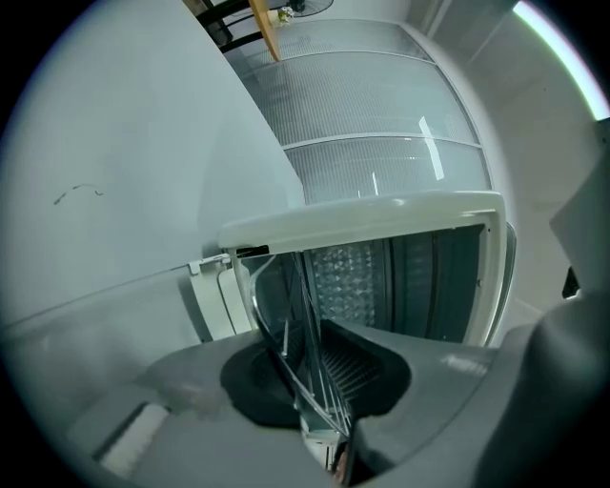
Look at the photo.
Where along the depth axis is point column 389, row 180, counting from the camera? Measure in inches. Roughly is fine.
roughly 31 in
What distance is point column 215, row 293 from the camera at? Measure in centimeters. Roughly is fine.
roughly 8 cm
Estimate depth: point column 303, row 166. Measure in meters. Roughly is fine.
roughly 0.86 m
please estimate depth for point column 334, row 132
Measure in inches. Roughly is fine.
roughly 32 in
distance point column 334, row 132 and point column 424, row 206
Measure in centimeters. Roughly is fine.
roughly 104 cm
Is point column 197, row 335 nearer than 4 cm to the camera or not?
nope
